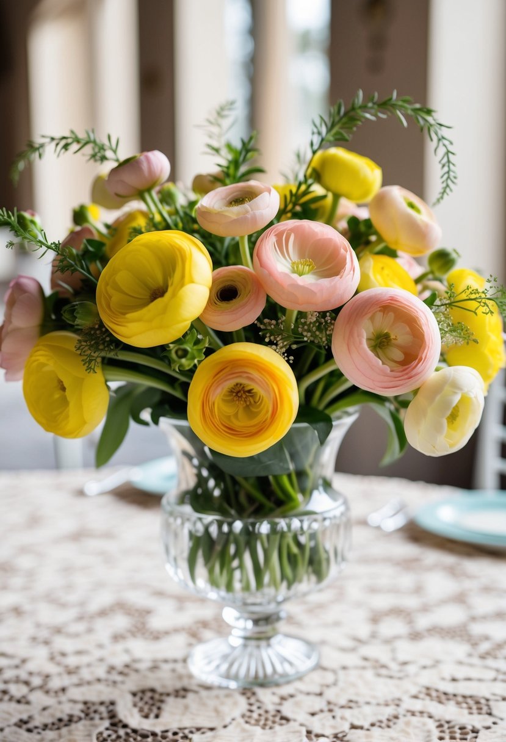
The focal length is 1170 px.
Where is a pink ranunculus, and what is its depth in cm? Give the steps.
Pixel: (386, 341)
Edges: (340, 312), (433, 370)
Span in pixels = sqrt((433 - 340)**2 + (370 - 312)**2) = 110 px
Real span ~ 7.2 cm
Distance from the camera = focal length * real span / span in pixels = 1170 * 7.2 / 110 = 76.6 cm
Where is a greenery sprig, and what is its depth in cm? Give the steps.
Pixel: (384, 110)
Edges: (320, 116), (451, 144)
Span in pixels = sqrt((451 - 320)**2 + (144 - 116)**2) = 134 px
Real span ~ 10.3 cm
Distance from the camera = focal length * real span / span in pixels = 1170 * 10.3 / 134 = 89.9 cm
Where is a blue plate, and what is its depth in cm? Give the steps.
Pixel: (155, 476)
Edges: (128, 481), (176, 471)
Span in pixels = sqrt((176 - 128)**2 + (481 - 471)**2) = 49 px
Real span ~ 5.9 cm
Distance from the camera = focal length * real span / span in pixels = 1170 * 5.9 / 49 = 140.9 cm
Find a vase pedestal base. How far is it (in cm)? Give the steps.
Pixel: (253, 653)
Edges: (188, 659), (317, 651)
Span in pixels = sqrt((317 - 188)**2 + (659 - 651)**2) = 129 px
Real span ~ 10.6 cm
Distance from the camera = focal length * real span / span in pixels = 1170 * 10.6 / 129 = 96.1 cm
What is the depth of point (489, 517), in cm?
129.3
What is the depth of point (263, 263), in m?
0.775
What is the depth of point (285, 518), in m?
0.913
